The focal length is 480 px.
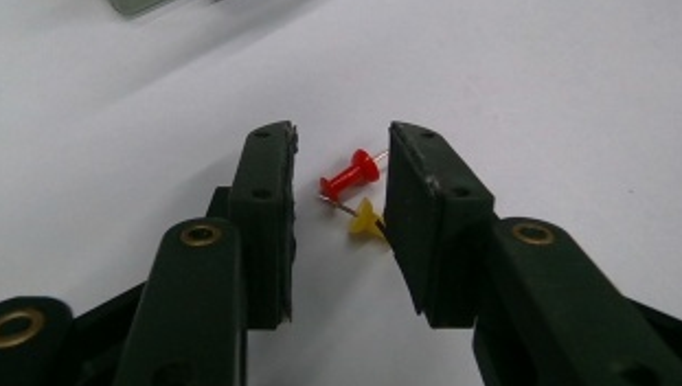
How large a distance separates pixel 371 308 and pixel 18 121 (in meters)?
0.09

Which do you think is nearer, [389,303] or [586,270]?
[586,270]

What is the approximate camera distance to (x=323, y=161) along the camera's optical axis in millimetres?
122

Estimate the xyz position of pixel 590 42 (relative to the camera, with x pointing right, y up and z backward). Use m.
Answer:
(0.082, 0.050, -0.159)

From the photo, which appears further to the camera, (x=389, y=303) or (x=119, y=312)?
(x=389, y=303)

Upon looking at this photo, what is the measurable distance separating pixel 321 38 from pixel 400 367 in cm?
9.0

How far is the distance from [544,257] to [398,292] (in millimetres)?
51

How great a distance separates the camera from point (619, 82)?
0.15m

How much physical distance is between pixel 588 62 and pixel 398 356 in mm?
113

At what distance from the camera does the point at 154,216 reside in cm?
10.7

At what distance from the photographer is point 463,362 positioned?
0.11 m

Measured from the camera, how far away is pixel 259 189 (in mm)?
73

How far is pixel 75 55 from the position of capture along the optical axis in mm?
117

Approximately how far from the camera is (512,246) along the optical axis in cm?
6.8

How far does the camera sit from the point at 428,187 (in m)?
0.08

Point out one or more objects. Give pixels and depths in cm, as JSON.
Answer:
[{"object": "red pushpin", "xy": [349, 174], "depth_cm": 11.6}]

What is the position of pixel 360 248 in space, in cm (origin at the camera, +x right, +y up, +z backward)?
(0.4, -1.3, -11.5)
